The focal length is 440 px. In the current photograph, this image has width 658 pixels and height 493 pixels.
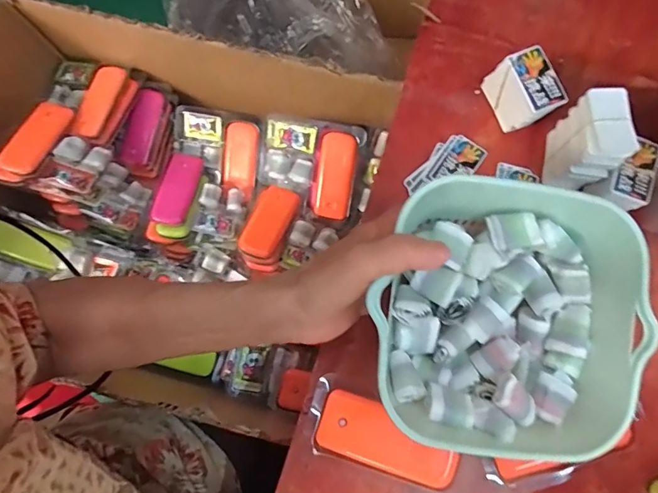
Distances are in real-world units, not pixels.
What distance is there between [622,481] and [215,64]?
583mm

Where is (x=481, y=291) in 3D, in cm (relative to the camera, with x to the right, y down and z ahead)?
(10.9, 3.3, 30.9)

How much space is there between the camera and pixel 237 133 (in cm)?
61.8

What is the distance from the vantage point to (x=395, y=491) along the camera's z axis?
1.092ft

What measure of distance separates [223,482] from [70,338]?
0.837 ft

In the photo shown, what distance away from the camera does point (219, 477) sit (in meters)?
0.465

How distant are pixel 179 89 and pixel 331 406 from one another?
0.495 meters

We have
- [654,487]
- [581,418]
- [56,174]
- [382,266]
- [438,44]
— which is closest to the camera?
[382,266]

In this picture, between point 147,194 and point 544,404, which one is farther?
point 147,194

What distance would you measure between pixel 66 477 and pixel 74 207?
1.418ft

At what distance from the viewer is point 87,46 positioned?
0.580 metres

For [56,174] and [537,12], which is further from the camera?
[56,174]

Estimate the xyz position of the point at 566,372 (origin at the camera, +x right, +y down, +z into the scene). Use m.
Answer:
(0.160, 0.085, 0.287)

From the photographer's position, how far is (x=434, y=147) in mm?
393

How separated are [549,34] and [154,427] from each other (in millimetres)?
543

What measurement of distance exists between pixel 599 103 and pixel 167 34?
0.453m

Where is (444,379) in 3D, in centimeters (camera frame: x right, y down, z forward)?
(7.7, 8.8, 28.9)

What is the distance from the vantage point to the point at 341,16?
0.912 m

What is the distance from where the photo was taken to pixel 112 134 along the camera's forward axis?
0.591m

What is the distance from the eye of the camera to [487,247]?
0.287 meters

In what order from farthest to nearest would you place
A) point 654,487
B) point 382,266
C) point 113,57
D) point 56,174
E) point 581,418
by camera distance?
1. point 113,57
2. point 56,174
3. point 654,487
4. point 581,418
5. point 382,266

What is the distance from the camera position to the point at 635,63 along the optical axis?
0.406 m
